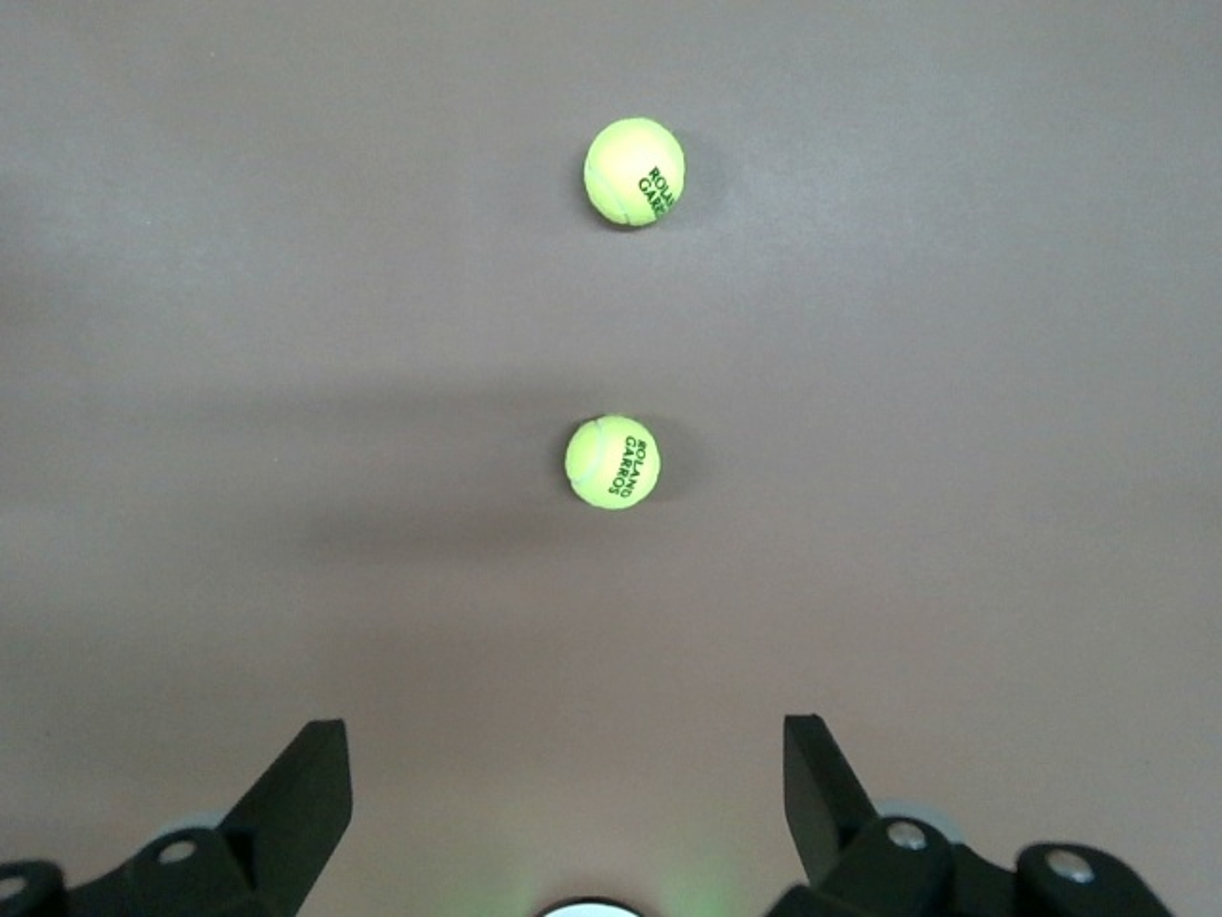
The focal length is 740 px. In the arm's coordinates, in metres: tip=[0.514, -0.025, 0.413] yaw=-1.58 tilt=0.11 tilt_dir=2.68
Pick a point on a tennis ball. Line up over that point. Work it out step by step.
Tennis ball: at (634, 161)
Going straight down, the gripper lands at: (621, 432)
Offset right in the picture ~ 0.010 m
Offset up in the picture ~ 0.179 m
Picture right, in the arm's axes = (cos(yaw), sin(yaw)) = (cos(-1.58), sin(-1.58)) = (-0.009, -1.000)
Picture up, in the arm's axes = (-sin(yaw), cos(yaw)) = (1.000, -0.009)
Move = offset right * picture right + offset up * picture up = 0.010 * (-0.009, -1.000) + 0.179 * (1.000, -0.009) = (0.179, -0.012) m
New position = tip + move = (0.514, -0.025) + (0.179, -0.012) = (0.693, -0.037) m
Length of the move = sqrt(0.179**2 + (-0.012)**2) = 0.179 m
Lined up before the move (within 0.02 m)? 0.179 >= 0.02, so no
